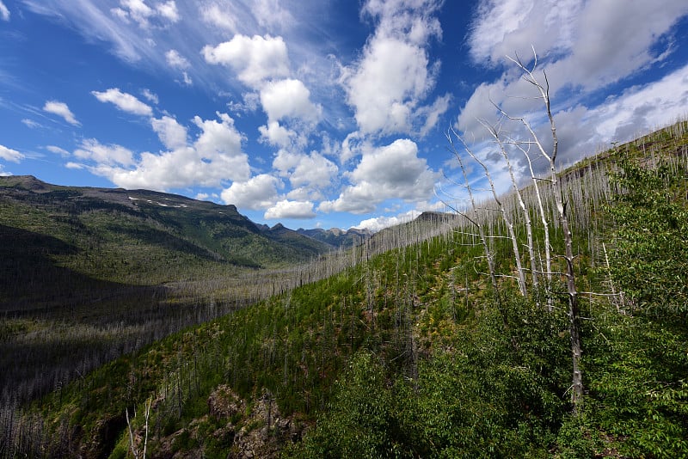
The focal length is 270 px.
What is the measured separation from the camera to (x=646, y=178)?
14.3 meters

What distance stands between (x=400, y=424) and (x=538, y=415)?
9.85 m

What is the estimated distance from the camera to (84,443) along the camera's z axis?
253ft

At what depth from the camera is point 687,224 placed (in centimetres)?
1226

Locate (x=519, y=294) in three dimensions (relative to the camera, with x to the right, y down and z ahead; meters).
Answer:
(15.50, 5.75, 23.67)

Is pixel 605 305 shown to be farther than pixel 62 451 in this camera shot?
No

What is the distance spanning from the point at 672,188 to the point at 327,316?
73306 mm

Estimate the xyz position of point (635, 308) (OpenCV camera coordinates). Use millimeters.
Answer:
(15886, 4281, 14539)

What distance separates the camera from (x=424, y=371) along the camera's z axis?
25172 millimetres

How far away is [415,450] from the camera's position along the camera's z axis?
2070 centimetres

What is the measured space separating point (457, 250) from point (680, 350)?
222ft

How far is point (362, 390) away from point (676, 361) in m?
18.8

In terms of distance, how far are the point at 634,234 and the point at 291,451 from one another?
41.5 metres

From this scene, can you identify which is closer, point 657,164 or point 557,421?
point 657,164

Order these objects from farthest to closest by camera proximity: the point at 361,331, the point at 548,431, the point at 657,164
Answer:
1. the point at 361,331
2. the point at 548,431
3. the point at 657,164

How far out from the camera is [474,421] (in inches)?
674

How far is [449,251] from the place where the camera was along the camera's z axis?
76812 mm

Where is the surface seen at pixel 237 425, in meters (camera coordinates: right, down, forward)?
(-23.65, 43.76, 59.50)

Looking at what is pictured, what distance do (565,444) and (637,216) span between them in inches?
501

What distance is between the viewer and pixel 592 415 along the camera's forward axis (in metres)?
14.6

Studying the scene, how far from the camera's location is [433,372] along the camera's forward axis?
22.2m

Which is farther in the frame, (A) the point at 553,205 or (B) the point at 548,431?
(A) the point at 553,205

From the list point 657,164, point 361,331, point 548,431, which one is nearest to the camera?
point 657,164
